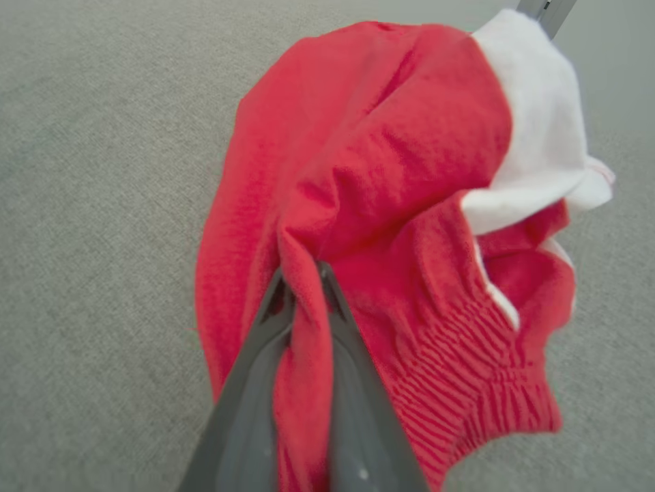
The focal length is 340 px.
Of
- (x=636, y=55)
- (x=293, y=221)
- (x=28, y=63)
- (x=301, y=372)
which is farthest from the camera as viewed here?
(x=636, y=55)

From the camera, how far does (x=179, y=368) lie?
0.114 m

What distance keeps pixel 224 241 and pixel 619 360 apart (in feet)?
0.516

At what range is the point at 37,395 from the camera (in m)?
0.105

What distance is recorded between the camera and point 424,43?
0.402ft

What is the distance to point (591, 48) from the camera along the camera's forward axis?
0.523 meters

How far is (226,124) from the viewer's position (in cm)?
18.4

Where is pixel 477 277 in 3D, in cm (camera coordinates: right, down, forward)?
(3.7, 0.8, 8.7)

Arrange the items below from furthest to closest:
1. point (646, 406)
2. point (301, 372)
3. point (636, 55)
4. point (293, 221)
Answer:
point (636, 55) > point (646, 406) > point (293, 221) > point (301, 372)

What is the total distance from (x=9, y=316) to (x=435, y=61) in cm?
18.0

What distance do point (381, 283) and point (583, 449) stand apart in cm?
9.4

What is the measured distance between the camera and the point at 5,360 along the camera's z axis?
4.28 inches

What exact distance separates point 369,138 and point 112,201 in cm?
12.3

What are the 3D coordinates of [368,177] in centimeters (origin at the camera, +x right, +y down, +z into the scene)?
(1.1, -1.9, 9.4)

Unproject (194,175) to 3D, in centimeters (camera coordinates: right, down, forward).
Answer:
(-6.5, -3.5, 16.0)

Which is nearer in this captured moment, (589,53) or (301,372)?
(301,372)

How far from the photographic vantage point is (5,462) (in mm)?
94

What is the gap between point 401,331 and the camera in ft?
0.288

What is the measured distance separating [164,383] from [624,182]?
273mm

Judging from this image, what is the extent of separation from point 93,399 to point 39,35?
273mm

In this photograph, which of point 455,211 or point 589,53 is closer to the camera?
point 455,211

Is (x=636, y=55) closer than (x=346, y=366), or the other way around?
(x=346, y=366)

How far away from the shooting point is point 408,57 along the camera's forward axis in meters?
0.123
